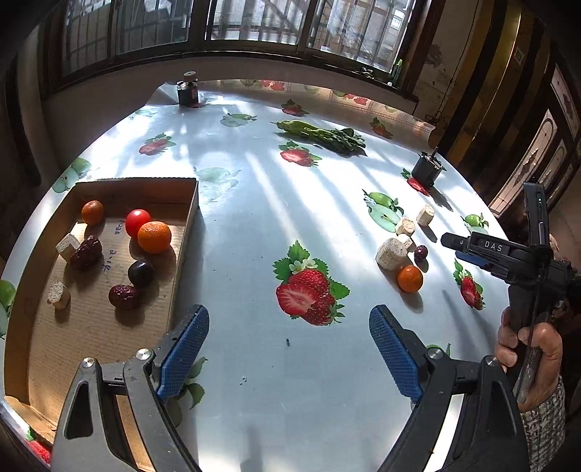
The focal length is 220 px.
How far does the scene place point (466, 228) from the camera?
35.7 cm

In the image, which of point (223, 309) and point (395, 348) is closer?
point (395, 348)

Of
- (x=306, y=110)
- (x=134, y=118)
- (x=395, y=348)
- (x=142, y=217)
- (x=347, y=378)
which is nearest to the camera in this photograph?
(x=395, y=348)

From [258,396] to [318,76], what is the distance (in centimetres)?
130.7

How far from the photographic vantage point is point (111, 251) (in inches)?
7.29

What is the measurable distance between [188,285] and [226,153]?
23.7 centimetres

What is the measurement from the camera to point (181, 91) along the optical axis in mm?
430

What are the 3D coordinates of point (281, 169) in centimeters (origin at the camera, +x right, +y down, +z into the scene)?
(-1.3, -11.6, 32.9)

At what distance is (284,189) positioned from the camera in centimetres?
29.8

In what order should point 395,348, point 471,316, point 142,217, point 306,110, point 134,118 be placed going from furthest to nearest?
point 306,110 → point 134,118 → point 471,316 → point 142,217 → point 395,348

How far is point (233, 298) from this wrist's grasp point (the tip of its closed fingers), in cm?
8.1

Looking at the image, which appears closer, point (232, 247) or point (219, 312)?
point (219, 312)

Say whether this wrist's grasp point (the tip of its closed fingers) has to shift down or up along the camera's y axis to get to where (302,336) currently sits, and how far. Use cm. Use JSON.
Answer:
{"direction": "down", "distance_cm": 4.5}

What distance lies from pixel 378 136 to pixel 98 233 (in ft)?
2.136

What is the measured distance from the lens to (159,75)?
814 millimetres

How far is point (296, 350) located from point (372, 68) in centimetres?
147.2

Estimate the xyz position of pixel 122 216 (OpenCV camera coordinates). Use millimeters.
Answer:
(-204, -34, 215)

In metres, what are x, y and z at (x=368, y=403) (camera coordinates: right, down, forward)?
(0.068, 0.138, 0.150)

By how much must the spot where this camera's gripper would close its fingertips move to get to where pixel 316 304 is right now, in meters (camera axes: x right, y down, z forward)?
(0.026, 0.022, 0.074)

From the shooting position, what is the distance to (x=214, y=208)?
0.255 m

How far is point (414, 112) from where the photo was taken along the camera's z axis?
1.084 m

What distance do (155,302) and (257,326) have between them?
0.095m

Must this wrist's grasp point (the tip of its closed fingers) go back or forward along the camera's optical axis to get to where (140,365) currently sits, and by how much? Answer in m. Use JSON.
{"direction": "back", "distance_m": 0.069}

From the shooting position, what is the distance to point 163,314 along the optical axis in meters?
0.166

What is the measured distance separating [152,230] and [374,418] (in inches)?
10.43

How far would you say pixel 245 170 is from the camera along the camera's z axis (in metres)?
0.310
